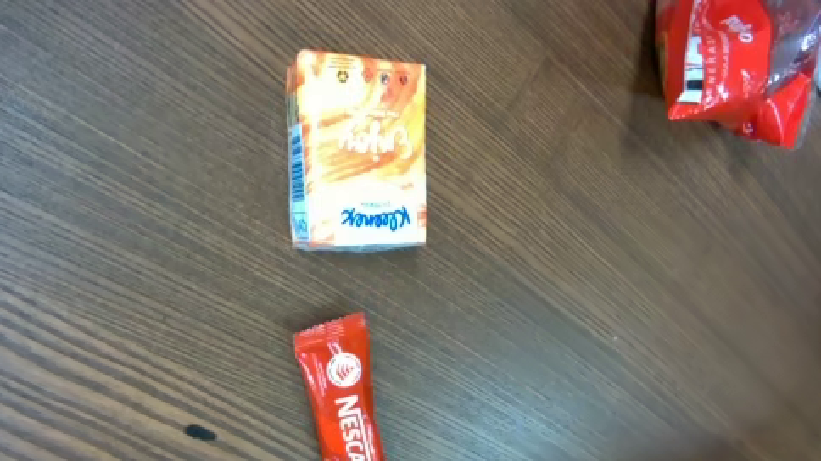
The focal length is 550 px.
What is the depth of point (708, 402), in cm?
36.9
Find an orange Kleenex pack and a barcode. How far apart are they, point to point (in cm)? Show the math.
Orange Kleenex pack: pixel (357, 95), depth ≈ 21.2 cm
Barcode: pixel (299, 226), depth ≈ 22.0 cm
Gap across the image ≈ 5.5 cm
Depth gap = 22.0 - 21.2 = 0.8 cm
Distance = √(gap across the image² + depth gap²) = √(5.5² + 0.8²) = 5.6 cm
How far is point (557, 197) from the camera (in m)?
0.293
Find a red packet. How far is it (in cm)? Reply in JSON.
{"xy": [333, 344], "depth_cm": 24.0}
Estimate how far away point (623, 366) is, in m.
0.330
